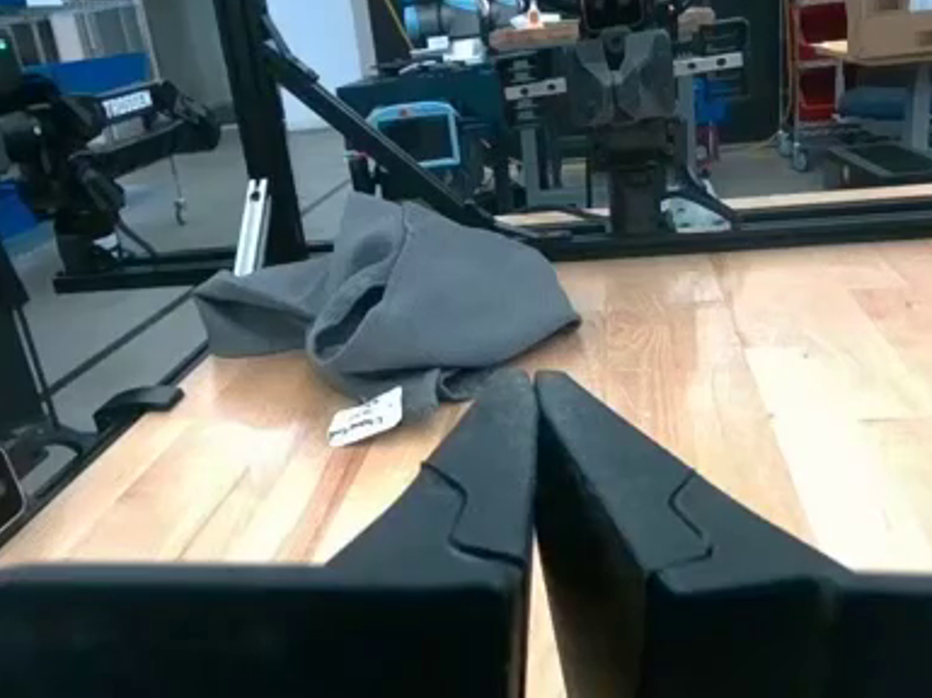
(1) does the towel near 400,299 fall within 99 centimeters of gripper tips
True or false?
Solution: true
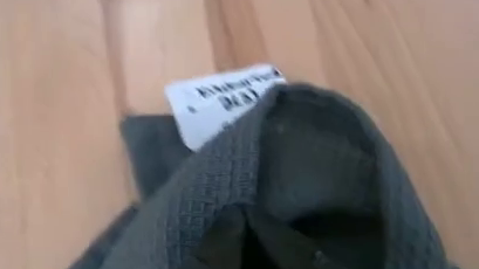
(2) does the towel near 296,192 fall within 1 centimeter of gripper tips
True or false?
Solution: false
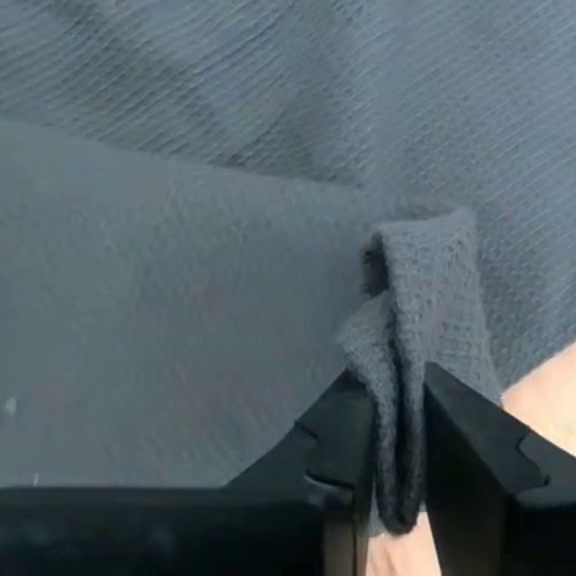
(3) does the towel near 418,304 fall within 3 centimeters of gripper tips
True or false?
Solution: true
